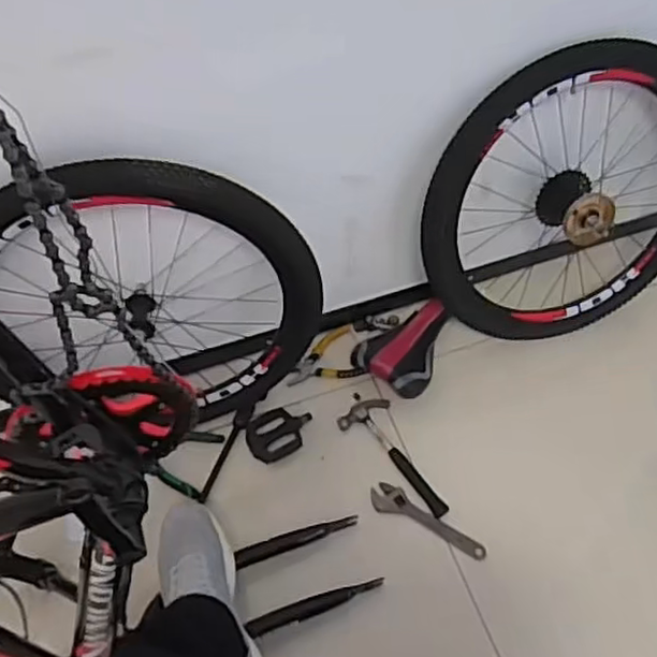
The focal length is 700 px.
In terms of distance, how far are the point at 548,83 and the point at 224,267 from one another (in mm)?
522

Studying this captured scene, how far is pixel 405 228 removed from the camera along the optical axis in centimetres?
114.1

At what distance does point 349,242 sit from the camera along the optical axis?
3.785 ft

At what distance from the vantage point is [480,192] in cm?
113.8

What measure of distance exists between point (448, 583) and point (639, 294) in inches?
24.79

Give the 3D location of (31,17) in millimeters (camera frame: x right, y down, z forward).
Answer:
(-397, -416, 913)

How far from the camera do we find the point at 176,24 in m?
0.954

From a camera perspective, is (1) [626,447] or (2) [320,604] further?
(1) [626,447]

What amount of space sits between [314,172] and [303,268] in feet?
0.617

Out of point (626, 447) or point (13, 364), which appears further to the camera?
point (626, 447)

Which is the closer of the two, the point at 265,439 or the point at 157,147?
the point at 157,147

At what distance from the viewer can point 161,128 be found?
3.350 feet

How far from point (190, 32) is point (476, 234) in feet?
1.746

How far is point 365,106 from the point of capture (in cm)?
104.2

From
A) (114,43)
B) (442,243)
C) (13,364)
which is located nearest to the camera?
(13,364)

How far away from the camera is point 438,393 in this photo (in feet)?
3.972

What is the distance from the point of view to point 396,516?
108.6 cm

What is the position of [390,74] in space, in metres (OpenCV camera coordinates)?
(0.093, -0.384, 1.028)

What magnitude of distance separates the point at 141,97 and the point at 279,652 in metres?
0.803

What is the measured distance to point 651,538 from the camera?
41.96 inches

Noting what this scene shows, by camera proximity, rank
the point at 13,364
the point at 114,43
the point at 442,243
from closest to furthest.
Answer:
1. the point at 13,364
2. the point at 114,43
3. the point at 442,243

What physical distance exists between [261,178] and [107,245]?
10.98 inches

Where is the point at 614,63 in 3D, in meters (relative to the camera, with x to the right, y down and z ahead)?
(0.412, -0.381, 0.969)
